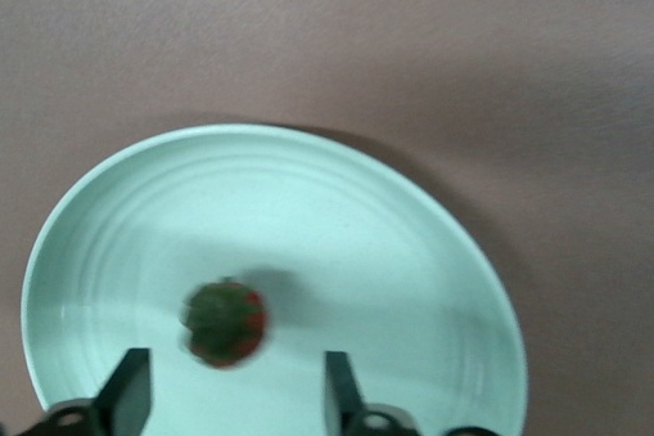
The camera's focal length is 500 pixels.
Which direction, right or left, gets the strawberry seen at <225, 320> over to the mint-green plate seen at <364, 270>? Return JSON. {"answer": "right"}
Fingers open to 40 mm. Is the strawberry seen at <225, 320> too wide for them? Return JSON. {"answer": false}
